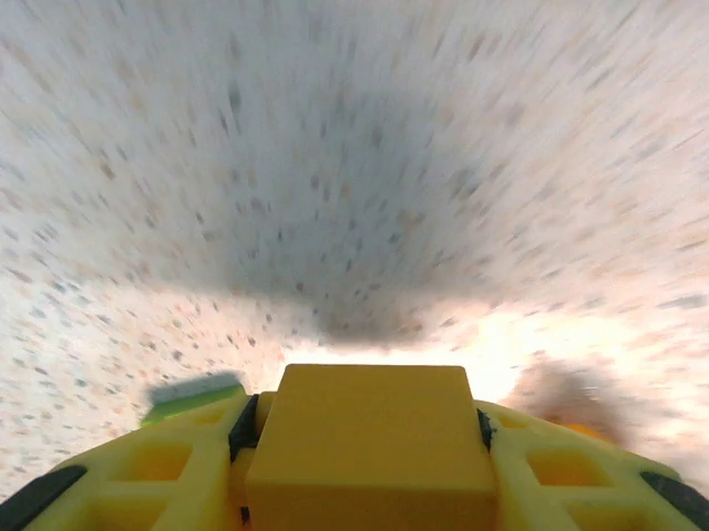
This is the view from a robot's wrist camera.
Q: Compute the depth of the spot at pixel (x=522, y=417) in camera coordinates. (in cm) Use a full sentence.
A: The picture puts the spot at pixel (x=522, y=417) at a depth of 8.0 centimetres.
Q: I'm trying to figure out if the spot at pixel (x=230, y=430) or the spot at pixel (x=237, y=371) is closer to the camera. Which? Use a full sentence.
A: Depth-wise, of the spot at pixel (x=230, y=430) and the spot at pixel (x=237, y=371), the nearer is the spot at pixel (x=230, y=430).
Q: Estimate the distance from the camera to the spot at pixel (x=75, y=226). (in cm) Use a full sentence.
A: The spot at pixel (x=75, y=226) has a depth from the camera of 12.3 centimetres.
Q: In this picture, how far from the camera is the spot at pixel (x=279, y=470)? (in cm) Use a full sentence.
A: The camera depth at the spot at pixel (x=279, y=470) is 6.8 centimetres.
Q: Tell me if the spot at pixel (x=574, y=249) is nearer to the camera than 16 centimetres. (Y/N)
A: Y
Q: Between the spot at pixel (x=408, y=186) and the spot at pixel (x=230, y=430), what's the distance? (in cm) Use a full sentence.
A: The distance separating the spot at pixel (x=408, y=186) and the spot at pixel (x=230, y=430) is roughly 7.4 centimetres.
Q: Estimate depth: the spot at pixel (x=408, y=186). (in cm) Use a full sentence.
A: Measured from the camera, the spot at pixel (x=408, y=186) is 11.5 centimetres away.
Q: Find the real distance, not the image one, between the spot at pixel (x=574, y=249) and the spot at pixel (x=279, y=470). (in cm) Use a full sentence.
A: The distance separating the spot at pixel (x=574, y=249) and the spot at pixel (x=279, y=470) is roughly 9.5 centimetres.
